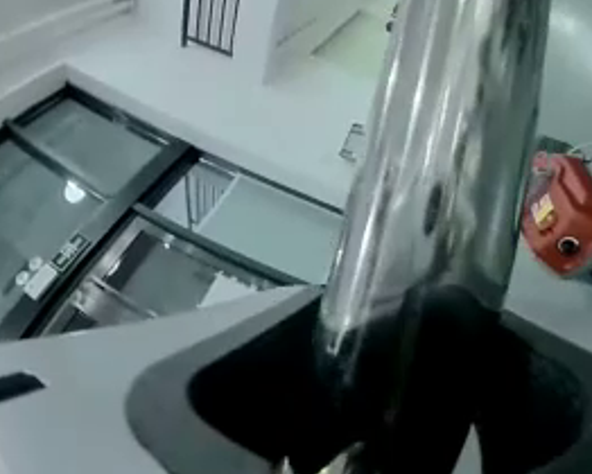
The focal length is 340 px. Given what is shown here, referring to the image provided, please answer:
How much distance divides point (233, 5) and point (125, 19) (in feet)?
6.378

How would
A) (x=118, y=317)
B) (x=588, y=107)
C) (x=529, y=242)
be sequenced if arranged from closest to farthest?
1. (x=529, y=242)
2. (x=588, y=107)
3. (x=118, y=317)

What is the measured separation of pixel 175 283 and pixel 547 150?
9.256 ft

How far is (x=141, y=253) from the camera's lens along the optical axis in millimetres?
3009

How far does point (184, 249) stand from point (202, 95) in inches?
71.45

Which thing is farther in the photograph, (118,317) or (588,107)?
(118,317)

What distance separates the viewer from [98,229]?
115.38 inches

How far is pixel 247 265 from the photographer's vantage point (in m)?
3.096

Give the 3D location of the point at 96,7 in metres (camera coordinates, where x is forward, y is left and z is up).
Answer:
(3.784, 2.874, 2.748)

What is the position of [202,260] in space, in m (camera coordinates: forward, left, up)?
(3.105, 0.802, -0.216)

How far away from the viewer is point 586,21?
1108 millimetres

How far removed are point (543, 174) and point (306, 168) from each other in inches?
115.38

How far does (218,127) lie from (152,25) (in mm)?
2343

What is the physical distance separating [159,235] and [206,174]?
0.915 metres

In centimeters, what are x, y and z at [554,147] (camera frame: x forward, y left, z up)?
(75.3, -71.4, 21.2)

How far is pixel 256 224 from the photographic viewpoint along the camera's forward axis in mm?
3424

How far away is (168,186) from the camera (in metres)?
3.512

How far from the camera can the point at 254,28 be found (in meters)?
3.678

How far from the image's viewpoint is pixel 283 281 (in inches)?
121.25

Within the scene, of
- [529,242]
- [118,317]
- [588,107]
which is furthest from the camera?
[118,317]

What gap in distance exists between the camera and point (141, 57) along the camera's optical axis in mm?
3965

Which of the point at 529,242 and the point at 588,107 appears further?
the point at 588,107
